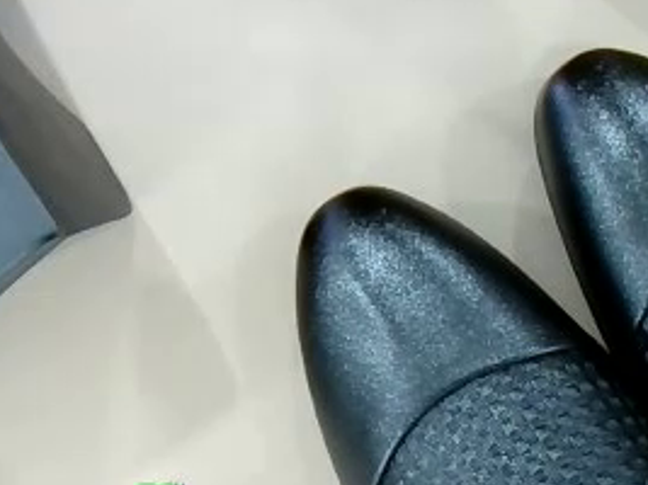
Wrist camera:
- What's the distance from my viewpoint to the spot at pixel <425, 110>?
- About 0.265 m.
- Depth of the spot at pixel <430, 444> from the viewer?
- About 0.209 m.
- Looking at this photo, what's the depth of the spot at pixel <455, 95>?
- About 0.264 m.
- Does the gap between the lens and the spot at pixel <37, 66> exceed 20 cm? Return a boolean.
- True
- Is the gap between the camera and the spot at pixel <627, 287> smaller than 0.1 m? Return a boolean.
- False
